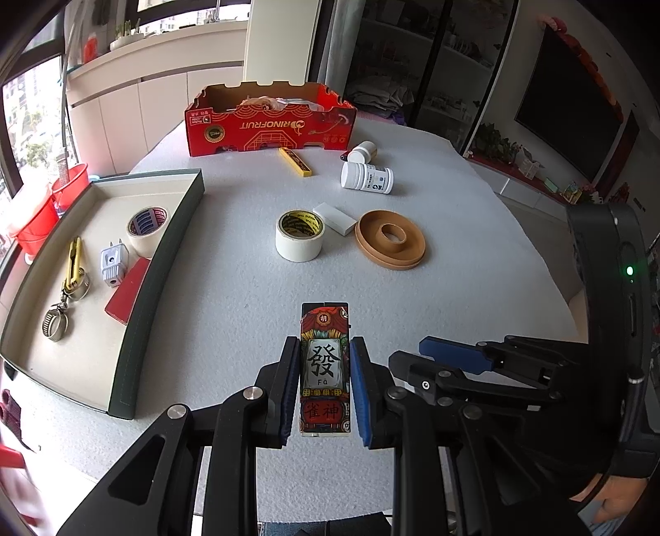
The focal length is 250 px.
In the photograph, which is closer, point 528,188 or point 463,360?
point 463,360

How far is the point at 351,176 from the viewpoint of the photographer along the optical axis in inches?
12.50

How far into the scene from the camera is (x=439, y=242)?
1.003ft

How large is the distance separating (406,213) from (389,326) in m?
0.183

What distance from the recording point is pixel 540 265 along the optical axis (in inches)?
13.25

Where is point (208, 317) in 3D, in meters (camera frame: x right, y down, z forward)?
(-0.097, 0.030, 0.197)

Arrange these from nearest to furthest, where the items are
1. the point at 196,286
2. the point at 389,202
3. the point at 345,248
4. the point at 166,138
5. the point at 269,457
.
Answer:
the point at 269,457
the point at 196,286
the point at 345,248
the point at 389,202
the point at 166,138

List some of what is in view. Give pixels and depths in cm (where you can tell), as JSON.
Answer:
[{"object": "white tape roll", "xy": [300, 235]}, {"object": "red card", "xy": [126, 290], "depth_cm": 17.9}, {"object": "hose clamp", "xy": [55, 325]}, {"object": "flat mahjong-print box", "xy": [324, 362], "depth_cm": 11.1}, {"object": "yellow bar", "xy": [295, 161], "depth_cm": 35.7}, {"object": "tan ring dish", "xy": [390, 239]}]

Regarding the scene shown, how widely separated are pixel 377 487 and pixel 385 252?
226 mm

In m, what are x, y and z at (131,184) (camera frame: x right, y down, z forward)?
(-0.269, -0.136, 0.260)

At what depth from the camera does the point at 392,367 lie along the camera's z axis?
0.155 meters

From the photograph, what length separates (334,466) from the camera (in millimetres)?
143

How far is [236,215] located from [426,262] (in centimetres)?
22.8

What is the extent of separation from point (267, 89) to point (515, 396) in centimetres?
67.4

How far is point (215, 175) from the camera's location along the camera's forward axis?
32.3 cm

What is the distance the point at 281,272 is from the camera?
0.778 ft

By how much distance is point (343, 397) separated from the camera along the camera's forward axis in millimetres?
103

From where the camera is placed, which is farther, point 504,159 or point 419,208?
point 504,159
